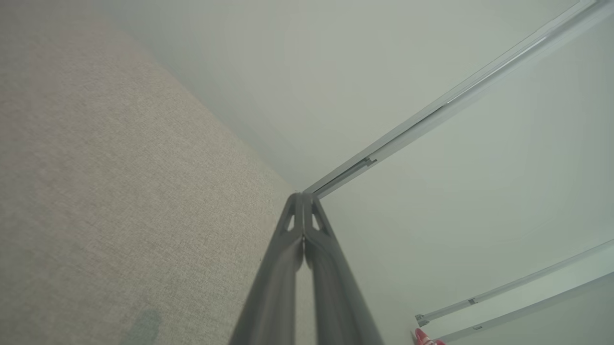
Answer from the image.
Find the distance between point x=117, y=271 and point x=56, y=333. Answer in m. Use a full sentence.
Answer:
A string stretched from point x=117, y=271 to point x=56, y=333 would measure 0.041 m.
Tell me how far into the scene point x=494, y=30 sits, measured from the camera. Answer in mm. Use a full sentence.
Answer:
From where the picture was taken, point x=494, y=30 is about 506 mm away.
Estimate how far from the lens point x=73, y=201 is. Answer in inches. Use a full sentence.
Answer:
The camera sees point x=73, y=201 at a depth of 5.8 in.
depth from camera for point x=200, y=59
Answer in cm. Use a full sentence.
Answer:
The estimated depth of point x=200, y=59 from the camera is 54.1 cm.
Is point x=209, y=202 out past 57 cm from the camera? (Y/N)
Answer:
N
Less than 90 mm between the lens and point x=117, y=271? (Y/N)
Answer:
N
